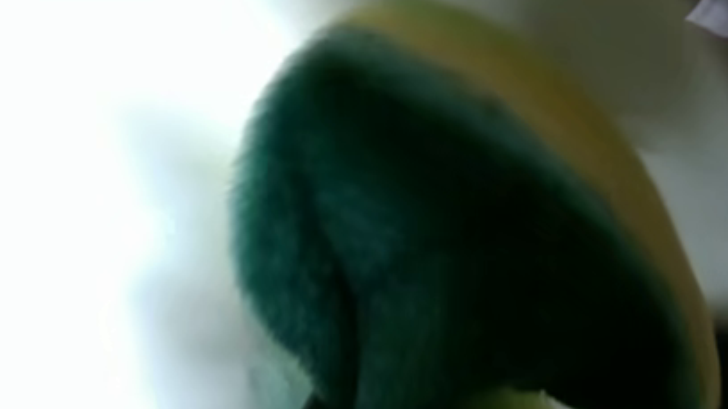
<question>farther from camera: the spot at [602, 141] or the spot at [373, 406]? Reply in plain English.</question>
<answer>The spot at [602, 141], I'd say.</answer>
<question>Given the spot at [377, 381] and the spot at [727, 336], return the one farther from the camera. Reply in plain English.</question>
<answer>The spot at [727, 336], I'd say.</answer>
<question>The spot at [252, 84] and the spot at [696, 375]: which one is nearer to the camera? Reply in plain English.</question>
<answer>The closer one is the spot at [252, 84].</answer>
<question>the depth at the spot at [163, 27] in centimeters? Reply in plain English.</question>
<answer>8.7 cm.</answer>
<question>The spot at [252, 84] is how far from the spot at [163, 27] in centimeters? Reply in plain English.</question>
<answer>I get 1.6 cm.</answer>
